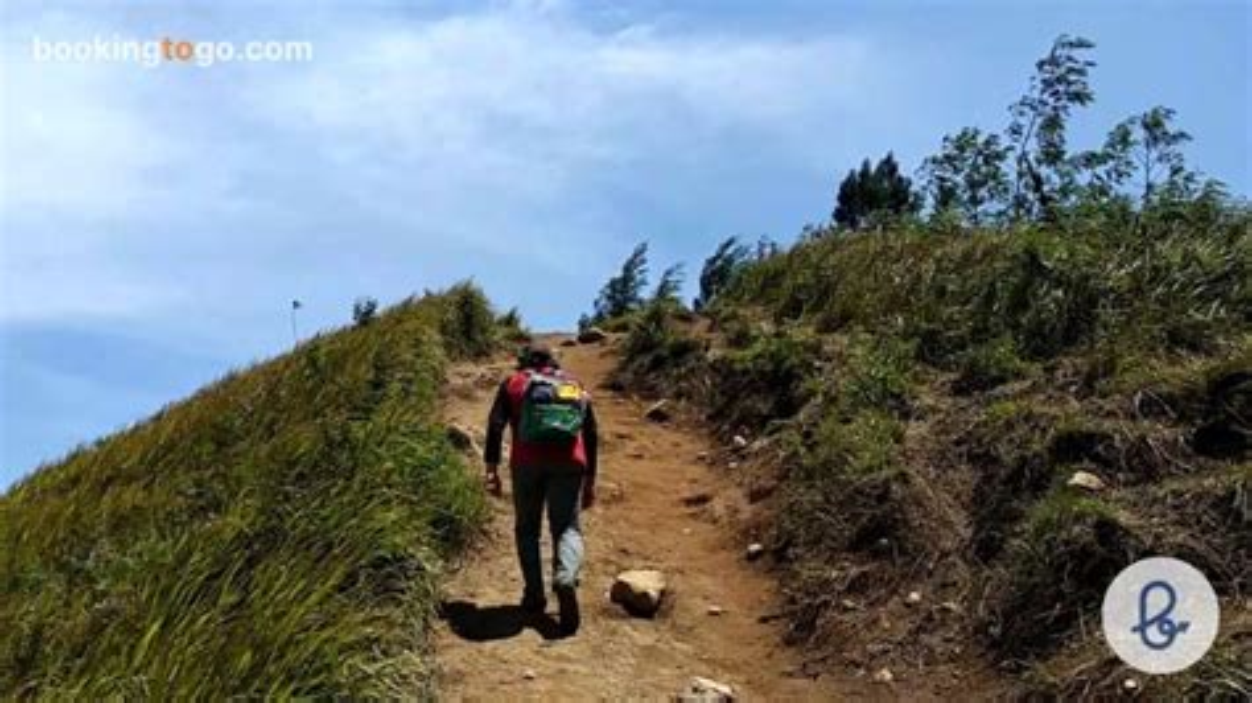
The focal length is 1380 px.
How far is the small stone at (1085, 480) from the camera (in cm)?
774.0
